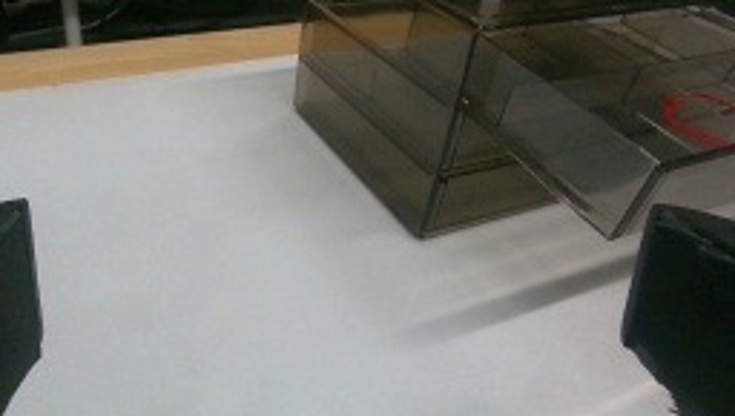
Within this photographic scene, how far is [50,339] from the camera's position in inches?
8.56

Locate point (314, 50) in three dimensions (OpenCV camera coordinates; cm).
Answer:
(-3.0, -8.7, 34.4)

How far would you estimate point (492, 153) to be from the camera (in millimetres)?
290

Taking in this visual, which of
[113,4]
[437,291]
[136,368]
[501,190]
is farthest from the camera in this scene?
[113,4]

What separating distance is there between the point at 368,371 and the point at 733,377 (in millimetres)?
163

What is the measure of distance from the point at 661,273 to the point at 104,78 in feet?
1.262

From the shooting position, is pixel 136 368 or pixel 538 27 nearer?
pixel 136 368

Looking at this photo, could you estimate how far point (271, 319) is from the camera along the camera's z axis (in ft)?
0.808

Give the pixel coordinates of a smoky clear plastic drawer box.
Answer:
[469, 32]

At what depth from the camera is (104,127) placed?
1.094 feet

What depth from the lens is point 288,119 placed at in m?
0.372

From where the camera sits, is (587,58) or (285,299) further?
(587,58)

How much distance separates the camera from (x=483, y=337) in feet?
0.854

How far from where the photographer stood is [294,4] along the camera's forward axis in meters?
2.171

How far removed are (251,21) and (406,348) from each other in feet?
6.341

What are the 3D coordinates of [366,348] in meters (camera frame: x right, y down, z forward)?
(-0.001, 0.054, 0.244)

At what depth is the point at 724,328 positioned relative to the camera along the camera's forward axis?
85 mm

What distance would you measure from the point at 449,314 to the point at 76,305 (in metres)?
0.152
